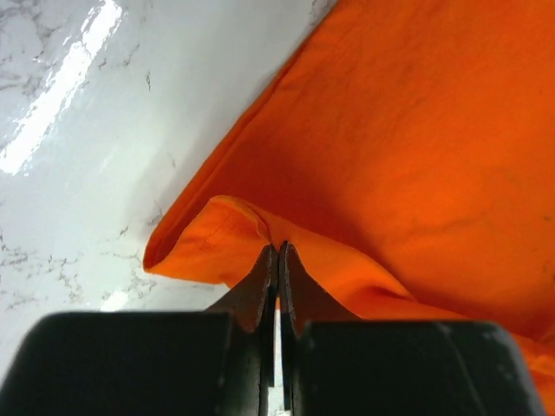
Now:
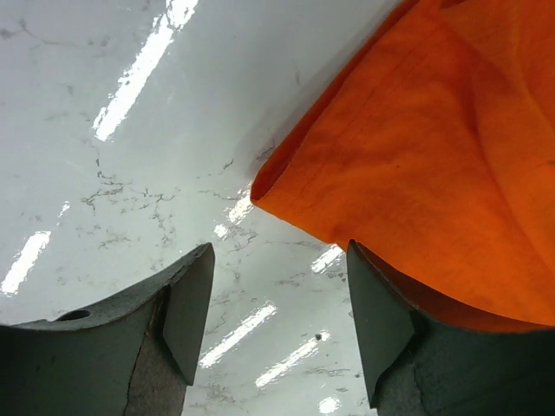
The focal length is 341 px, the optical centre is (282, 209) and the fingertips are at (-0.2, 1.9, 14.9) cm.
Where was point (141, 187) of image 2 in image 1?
[46, 255]
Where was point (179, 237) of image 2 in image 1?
[85, 292]
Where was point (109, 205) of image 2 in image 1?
[15, 273]
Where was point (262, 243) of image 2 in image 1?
[162, 289]
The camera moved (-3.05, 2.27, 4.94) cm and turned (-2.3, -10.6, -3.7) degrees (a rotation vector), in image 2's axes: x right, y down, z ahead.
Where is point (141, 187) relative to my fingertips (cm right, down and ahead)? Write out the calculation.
Same point in image 1: (46, 255)
Lens distortion: small
Without the rotation = (46, 255) rotated by (2.3, 10.6, 3.7) degrees = (128, 225)
Shift in y = 225 − 187 = 38 px
Pixels from centre = 225 − 209 = 16 px
Depth = (focal length × move down − pixels from centre × move ahead) / shift = (341 × 2.27 − 16 × 4.94) / 38 = (774.07 − 79.04) / 38 = 695.03 / 38 = 18.3 cm
Right of the camera = (x − centre x) × depth / focal length = (141 − 282) × 18.3 / 341 = -7.6 cm
Down from the camera = (y − centre y) × depth / focal length = (187 − 209) × 18.3 / 341 = -1.2 cm
From the fingertips = (right, down, depth) − fingertips = (-7.6, -1.2, 18.3) − (-0.2, 1.9, 14.9) = (-7.4, -3.1, 3.4) cm
Would the fingertips close on that exact spot? no
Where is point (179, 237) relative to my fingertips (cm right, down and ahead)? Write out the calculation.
Same point in image 1: (85, 292)
Lens distortion: small
Without the rotation = (85, 292) rotated by (2.3, 10.6, 3.7) degrees = (159, 262)
Shift in y = 262 − 237 = 25 px
Pixels from centre = 262 − 209 = 53 px
Depth = (focal length × move down − pixels from centre × move ahead) / shift = (341 × 2.27 − 53 × 4.94) / 25 = (774.07 − 261.82) / 25 = 512.25 / 25 = 20.5 cm
Right of the camera = (x − centre x) × depth / focal length = (179 − 282) × 20.5 / 341 = -6.2 cm
Down from the camera = (y − centre y) × depth / focal length = (237 − 209) × 20.5 / 341 = 1.7 cm
From the fingertips = (right, down, depth) − fingertips = (-6.2, 1.7, 20.5) − (-0.2, 1.9, 14.9) = (-6.0, -0.2, 5.6) cm
Would the fingertips close on that exact spot? no
